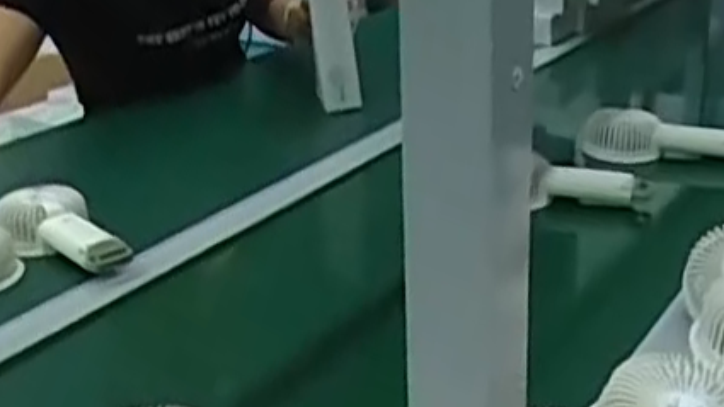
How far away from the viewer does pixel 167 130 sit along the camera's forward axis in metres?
1.519

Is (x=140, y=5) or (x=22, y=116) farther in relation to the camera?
(x=22, y=116)

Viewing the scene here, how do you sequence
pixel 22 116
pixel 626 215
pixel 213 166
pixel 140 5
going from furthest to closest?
pixel 22 116 > pixel 213 166 > pixel 140 5 > pixel 626 215

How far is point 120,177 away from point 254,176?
0.234m

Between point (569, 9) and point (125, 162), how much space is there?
2.267 feet

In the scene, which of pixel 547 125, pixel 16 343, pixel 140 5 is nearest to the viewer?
pixel 16 343

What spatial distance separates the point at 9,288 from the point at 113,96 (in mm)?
653

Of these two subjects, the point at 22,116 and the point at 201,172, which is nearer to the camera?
the point at 201,172

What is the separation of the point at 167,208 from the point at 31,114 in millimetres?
1081

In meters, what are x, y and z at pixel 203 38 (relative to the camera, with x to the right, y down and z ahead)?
(-0.208, -0.218, 1.406)

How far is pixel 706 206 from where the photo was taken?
112.4cm

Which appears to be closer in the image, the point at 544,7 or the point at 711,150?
the point at 711,150

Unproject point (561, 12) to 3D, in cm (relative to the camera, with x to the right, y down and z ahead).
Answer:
(29.2, -28.0, 154.3)

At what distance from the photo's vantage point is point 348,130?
49.99 inches

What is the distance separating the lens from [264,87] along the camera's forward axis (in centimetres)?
143.6

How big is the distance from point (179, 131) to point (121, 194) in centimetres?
16.6

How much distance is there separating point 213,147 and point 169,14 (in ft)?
0.688

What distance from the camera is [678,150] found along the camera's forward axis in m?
1.090

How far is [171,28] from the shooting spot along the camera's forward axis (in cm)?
138.0

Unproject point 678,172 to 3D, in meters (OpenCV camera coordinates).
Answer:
(0.332, -0.032, 1.098)

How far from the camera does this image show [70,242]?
925 millimetres

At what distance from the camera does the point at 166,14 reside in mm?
1371

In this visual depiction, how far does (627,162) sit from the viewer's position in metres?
1.096
